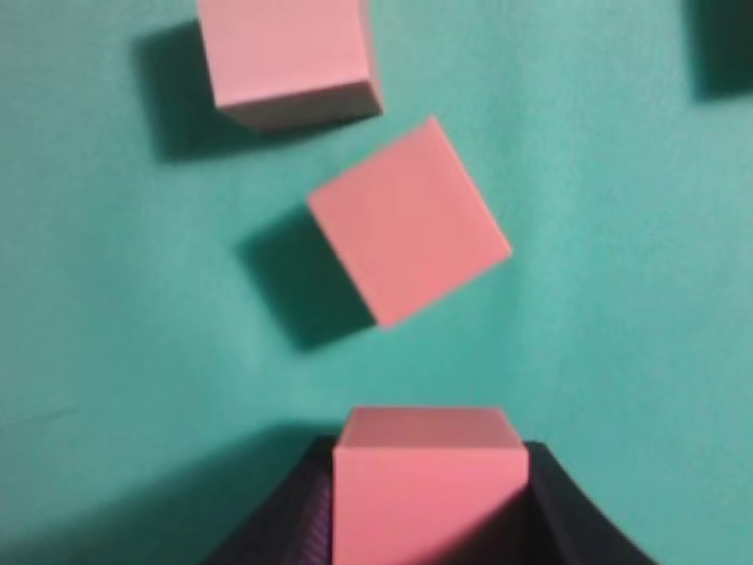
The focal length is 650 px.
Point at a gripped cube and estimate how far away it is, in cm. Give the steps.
Pixel: (429, 481)
Opposite edges: (334, 522), (522, 522)
Size in the image = 522 - 334 = 188 px
True size ~ 2.9 cm
Depth = focal length * true size / size in the image = 650 * 2.9 / 188 = 10.0 cm
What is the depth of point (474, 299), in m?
0.155
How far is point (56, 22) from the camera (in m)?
0.153
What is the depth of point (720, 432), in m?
0.158
